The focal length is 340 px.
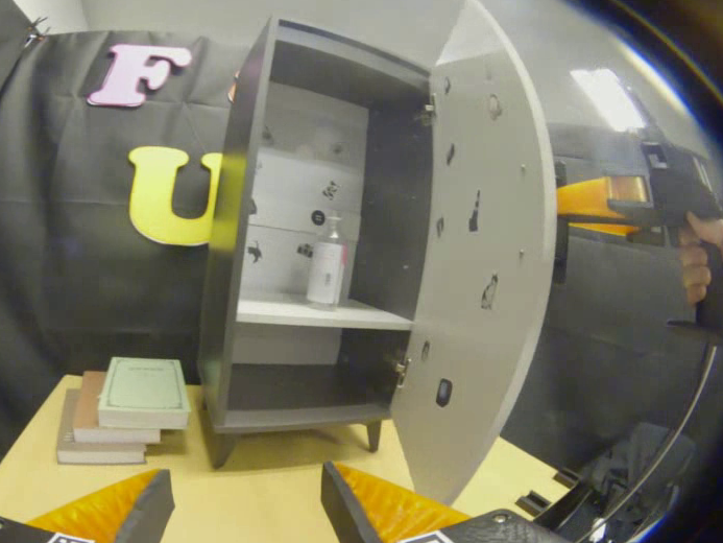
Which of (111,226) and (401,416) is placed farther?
(111,226)

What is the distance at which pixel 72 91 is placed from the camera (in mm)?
567

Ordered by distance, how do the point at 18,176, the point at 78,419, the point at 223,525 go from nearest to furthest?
the point at 223,525, the point at 78,419, the point at 18,176

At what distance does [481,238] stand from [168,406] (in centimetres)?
61.1

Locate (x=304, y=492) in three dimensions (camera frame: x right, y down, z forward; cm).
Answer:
(-6.7, 44.8, 47.5)

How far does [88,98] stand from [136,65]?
0.208 m

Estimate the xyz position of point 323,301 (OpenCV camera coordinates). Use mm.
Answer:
(-70, 63, 621)

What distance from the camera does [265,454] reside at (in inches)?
22.27

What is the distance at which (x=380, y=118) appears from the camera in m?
0.837

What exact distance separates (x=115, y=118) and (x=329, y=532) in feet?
3.998

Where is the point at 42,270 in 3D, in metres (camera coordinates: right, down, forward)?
(-0.791, -0.029, 0.556)

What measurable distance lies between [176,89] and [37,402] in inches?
46.49

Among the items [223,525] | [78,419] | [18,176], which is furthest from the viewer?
[18,176]

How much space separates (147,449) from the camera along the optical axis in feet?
1.479

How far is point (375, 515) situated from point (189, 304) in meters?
0.865

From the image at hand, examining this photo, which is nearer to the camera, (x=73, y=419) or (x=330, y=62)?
(x=73, y=419)

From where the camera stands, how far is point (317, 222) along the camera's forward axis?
32.81 inches

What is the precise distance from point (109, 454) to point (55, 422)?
0.644ft

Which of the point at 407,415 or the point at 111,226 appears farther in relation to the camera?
the point at 111,226

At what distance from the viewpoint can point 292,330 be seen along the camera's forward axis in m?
0.813

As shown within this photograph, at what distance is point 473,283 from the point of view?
0.479 meters

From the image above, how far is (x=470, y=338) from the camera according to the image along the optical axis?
456 mm

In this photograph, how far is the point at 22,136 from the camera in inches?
18.93
